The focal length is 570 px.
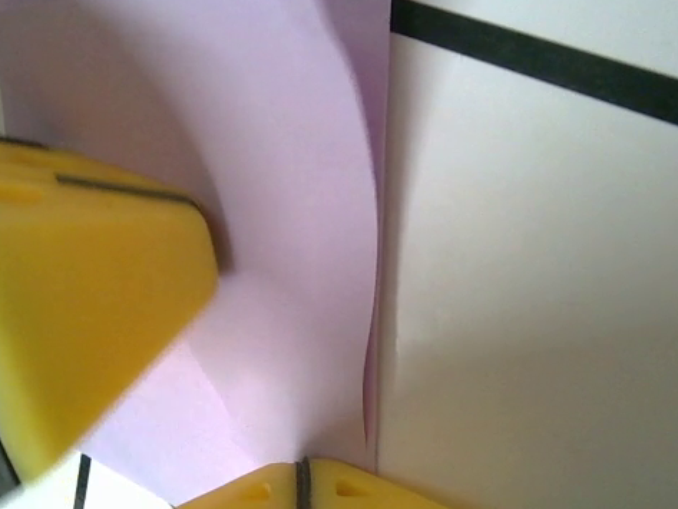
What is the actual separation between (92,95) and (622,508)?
4.21 inches

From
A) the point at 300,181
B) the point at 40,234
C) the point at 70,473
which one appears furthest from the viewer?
the point at 70,473

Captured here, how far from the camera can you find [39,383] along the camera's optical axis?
0.208ft

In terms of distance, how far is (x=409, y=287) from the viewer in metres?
0.077

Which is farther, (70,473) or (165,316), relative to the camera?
(70,473)

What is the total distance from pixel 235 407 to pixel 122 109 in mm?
58

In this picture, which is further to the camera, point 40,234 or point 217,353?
point 217,353

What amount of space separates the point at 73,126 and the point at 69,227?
0.054 m

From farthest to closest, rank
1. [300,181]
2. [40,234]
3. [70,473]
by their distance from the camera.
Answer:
[70,473] → [300,181] → [40,234]

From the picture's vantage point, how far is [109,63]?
10.1 cm

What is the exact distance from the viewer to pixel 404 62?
7.2 cm

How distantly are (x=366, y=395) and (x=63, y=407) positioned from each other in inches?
1.65

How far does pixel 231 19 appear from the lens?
3.33 inches

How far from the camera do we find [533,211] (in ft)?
0.220

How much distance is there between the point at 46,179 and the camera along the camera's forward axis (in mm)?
80

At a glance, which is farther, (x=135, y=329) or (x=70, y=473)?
(x=70, y=473)

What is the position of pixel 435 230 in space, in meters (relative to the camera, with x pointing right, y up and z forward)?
(0.012, 0.003, 0.074)

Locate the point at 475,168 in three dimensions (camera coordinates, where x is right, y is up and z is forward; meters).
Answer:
(0.016, 0.010, 0.070)

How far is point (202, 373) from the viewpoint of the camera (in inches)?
4.03

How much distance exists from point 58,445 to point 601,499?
6.6cm

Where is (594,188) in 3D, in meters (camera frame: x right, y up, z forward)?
(0.027, 0.007, 0.063)

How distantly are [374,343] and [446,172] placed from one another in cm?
2.6

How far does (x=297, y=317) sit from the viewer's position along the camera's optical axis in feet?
0.290
